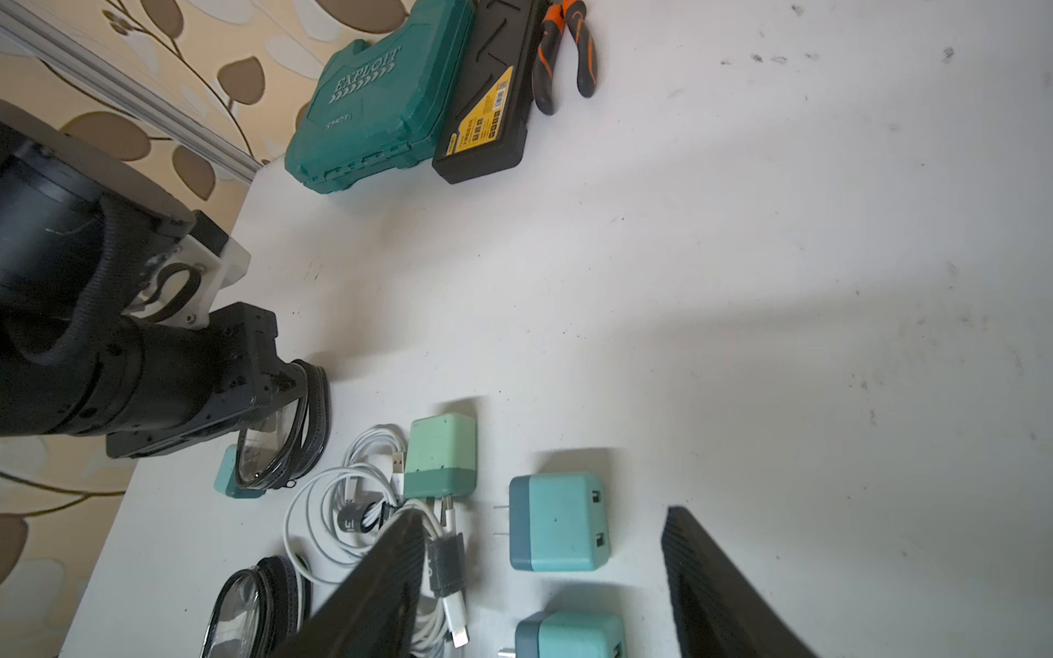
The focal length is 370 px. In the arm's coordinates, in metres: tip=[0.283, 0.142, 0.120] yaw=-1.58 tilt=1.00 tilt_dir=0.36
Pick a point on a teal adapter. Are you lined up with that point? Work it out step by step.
Teal adapter: pixel (557, 503)
Spot straight below the gripper: (648, 523)
Error right in the image ~ -0.037 m
Error up in the image ~ 0.008 m
Image right, in the arm's axes = (cos(yaw), sin(yaw)) = (cos(-1.58), sin(-1.58)) = (-0.009, -1.000)
Image up, in the arm's axes = (-sin(yaw), cos(yaw)) = (1.000, -0.009)
Move = error right * image right + error up * image up = -0.037 * (-0.009, -1.000) + 0.008 * (1.000, -0.009) = (0.008, 0.037) m
New position = tip + move = (0.283, 0.142) + (0.008, 0.037) = (0.291, 0.179) m
Length of the move = sqrt(0.008**2 + 0.037**2) = 0.038 m
Lined up (within 0.02 m)? 0.038 >= 0.02, so no
